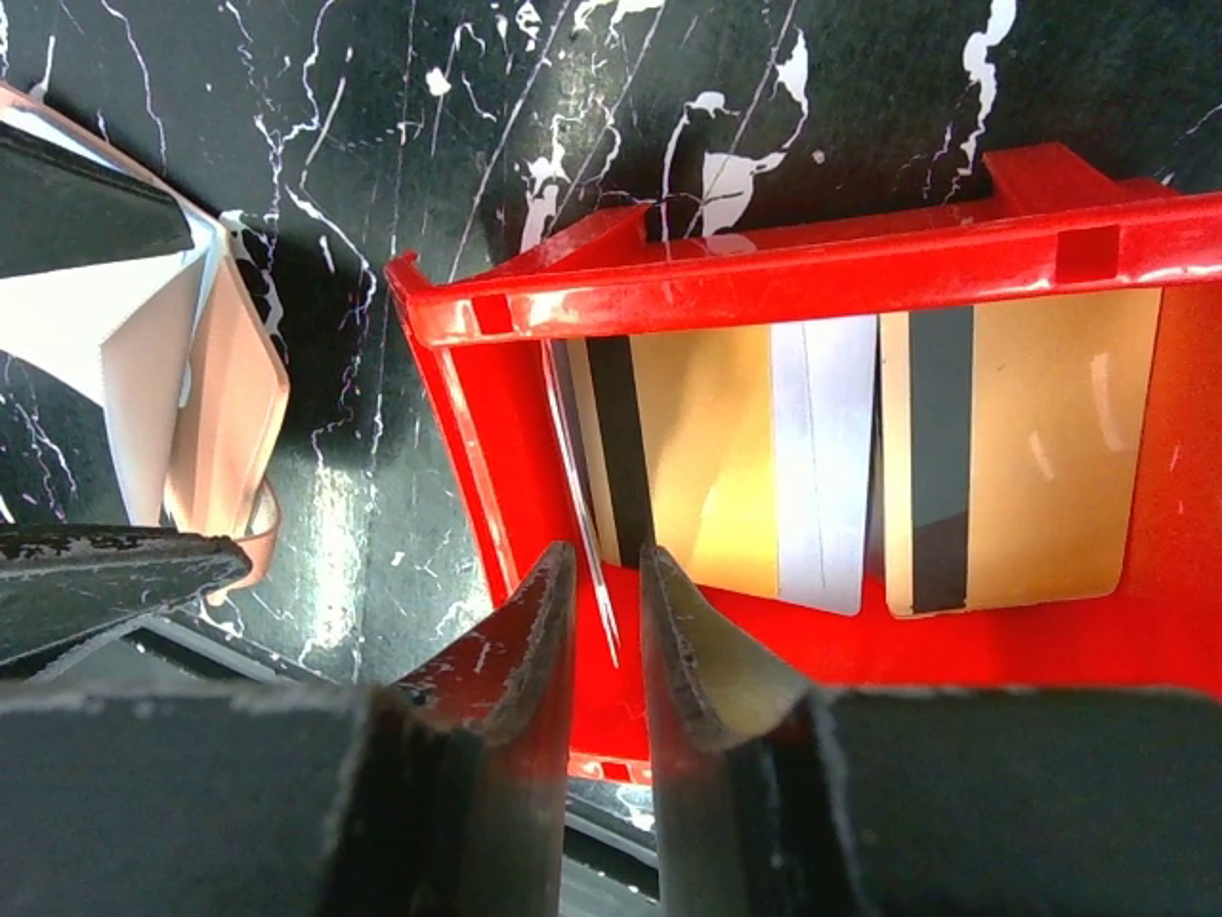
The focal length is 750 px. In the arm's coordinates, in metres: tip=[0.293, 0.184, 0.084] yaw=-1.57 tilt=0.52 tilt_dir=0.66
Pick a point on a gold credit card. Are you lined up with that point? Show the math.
Gold credit card: pixel (1012, 400)
Going straight down, the gripper lands at: (676, 457)
Error right in the picture ≈ 0.073 m
Error up in the picture ≈ 0.025 m
Picture right, in the arm's axes = (cos(yaw), sin(yaw)) = (cos(-1.57), sin(-1.57)) = (0.001, -1.000)
Picture up, in the arm's axes = (-sin(yaw), cos(yaw)) = (1.000, 0.001)
Move = error right × picture right + error up × picture up = 0.073 × (0.001, -1.000) + 0.025 × (1.000, 0.001) = (0.025, -0.073) m
Target = tip + move = (0.293, 0.184) + (0.025, -0.073) = (0.318, 0.111) m
Length of the move = √(0.025² + (-0.073)²) = 0.077 m
Lined up (within 0.02 m)? 0.077 ≥ 0.02, so no
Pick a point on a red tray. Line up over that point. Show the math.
Red tray: pixel (1062, 228)
Going straight down, the gripper lands at: (676, 457)
Error right in the picture ≈ 0.065 m
Error up in the picture ≈ 0.068 m
Picture right, in the arm's axes = (cos(yaw), sin(yaw)) = (cos(-1.57), sin(-1.57)) = (0.001, -1.000)
Picture up, in the arm's axes = (-sin(yaw), cos(yaw)) = (1.000, 0.001)
Move = error right × picture right + error up × picture up = 0.065 × (0.001, -1.000) + 0.068 × (1.000, 0.001) = (0.068, -0.065) m
Target = tip + move = (0.293, 0.184) + (0.068, -0.065) = (0.361, 0.119) m
Length of the move = √(0.068² + (-0.065)²) = 0.094 m
Lined up before the move (within 0.02 m)? 0.094 ≥ 0.02, so no
